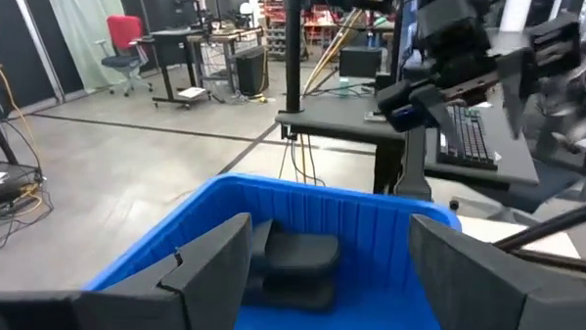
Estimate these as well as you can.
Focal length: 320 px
Operator: Point to a red chair.
Robot: (123, 41)
Operator: Give me the range from the camera to point (99, 118). (Unit: centimetres) A rough figure will do.
Robot: Roughly 401 cm from the viewpoint.
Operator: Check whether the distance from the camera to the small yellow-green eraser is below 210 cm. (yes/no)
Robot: No small yellow-green eraser in view, so I can't say.
Operator: Checking: how far is point (547, 265) from point (158, 8) in centimetres? A rough figure will do.
Robot: Straight line: 463 cm.
